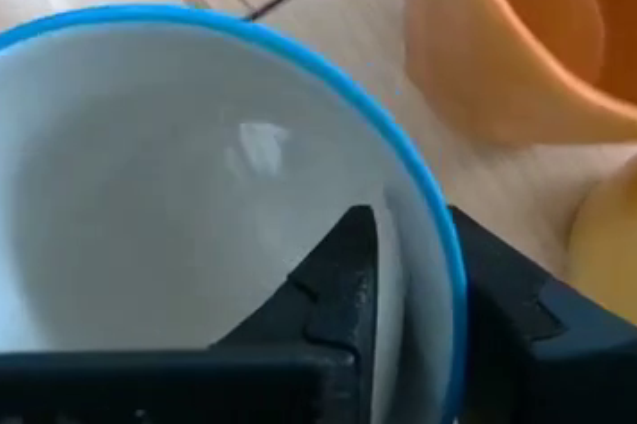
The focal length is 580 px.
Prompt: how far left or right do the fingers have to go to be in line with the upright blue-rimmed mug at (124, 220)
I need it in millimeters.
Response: left: 54 millimeters

